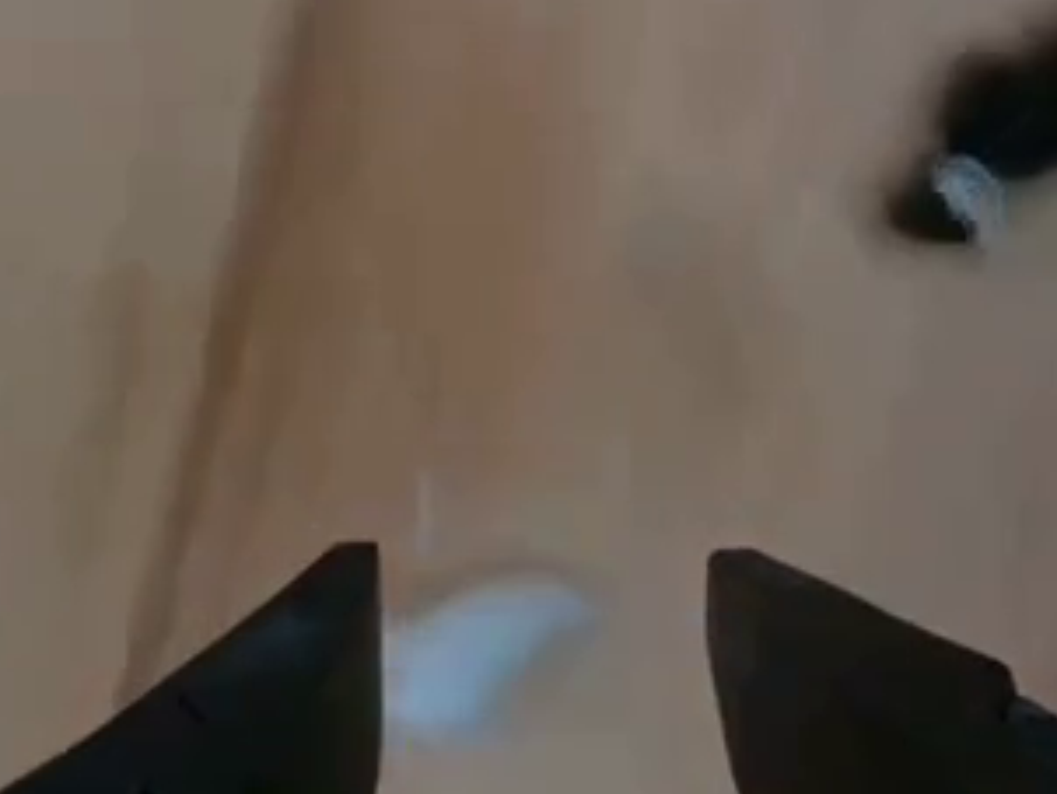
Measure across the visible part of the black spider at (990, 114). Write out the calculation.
Physical span ≈ 1.9 cm
Opposite edges: (952, 67), (1039, 176)
Span in pixels = √((1039 − 952)² + (176 − 67)²) = 139 px
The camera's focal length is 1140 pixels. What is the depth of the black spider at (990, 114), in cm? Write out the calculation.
Depth = focal length × physical span ÷ span in pixels = 1140 × 1.9 ÷ 139 = 15.6 cm
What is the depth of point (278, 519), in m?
0.159
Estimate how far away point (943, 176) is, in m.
0.154
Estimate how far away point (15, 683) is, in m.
0.161
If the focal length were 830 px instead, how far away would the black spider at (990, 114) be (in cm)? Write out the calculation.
Depth = focal length × physical span ÷ span in pixels = 830 × 1.9 ÷ 139 = 11.3 cm
